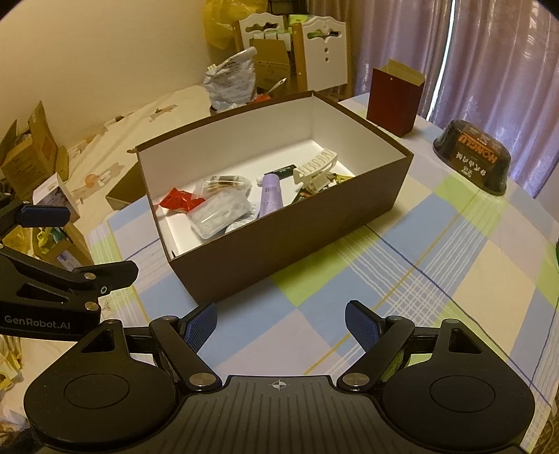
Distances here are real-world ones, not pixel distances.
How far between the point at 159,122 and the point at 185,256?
1282 millimetres

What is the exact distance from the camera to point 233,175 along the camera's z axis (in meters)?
0.463

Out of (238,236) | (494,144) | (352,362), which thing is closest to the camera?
(238,236)

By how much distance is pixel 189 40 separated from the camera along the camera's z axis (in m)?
1.192

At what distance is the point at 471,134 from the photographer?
0.415m

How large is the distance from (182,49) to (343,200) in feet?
5.306

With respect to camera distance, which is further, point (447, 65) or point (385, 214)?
point (447, 65)

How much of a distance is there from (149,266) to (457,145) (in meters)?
0.638

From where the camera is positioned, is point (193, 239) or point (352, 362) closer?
point (352, 362)

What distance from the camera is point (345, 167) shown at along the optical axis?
0.468 m

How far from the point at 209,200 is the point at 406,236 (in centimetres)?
31.1

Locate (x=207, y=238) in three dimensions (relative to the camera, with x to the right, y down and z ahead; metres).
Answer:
(-0.101, -0.005, 0.357)

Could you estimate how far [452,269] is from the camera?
339 millimetres

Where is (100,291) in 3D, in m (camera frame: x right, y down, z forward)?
(-0.099, 0.027, 0.117)

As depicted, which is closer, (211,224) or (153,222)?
(211,224)

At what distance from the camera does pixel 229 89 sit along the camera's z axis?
3.520 ft

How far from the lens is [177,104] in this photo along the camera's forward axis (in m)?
1.302

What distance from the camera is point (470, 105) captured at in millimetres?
1017

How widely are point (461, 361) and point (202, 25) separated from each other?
1.841m

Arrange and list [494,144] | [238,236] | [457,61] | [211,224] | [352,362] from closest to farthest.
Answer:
1. [238,236]
2. [352,362]
3. [211,224]
4. [494,144]
5. [457,61]

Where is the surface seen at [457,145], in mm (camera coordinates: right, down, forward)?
(388, -210, 445)

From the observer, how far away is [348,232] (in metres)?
0.378

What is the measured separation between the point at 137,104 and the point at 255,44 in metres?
0.845
